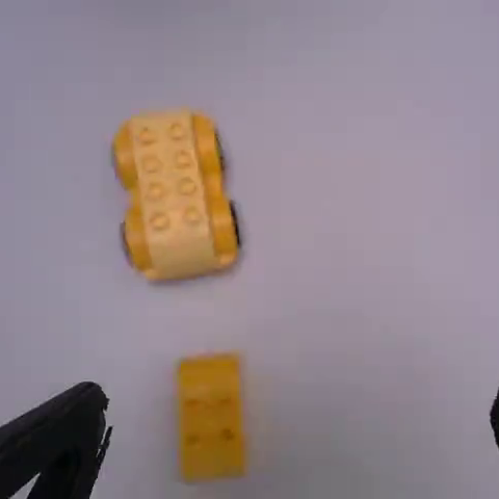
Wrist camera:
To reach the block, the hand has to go left.
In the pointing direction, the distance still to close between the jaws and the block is 80 mm.
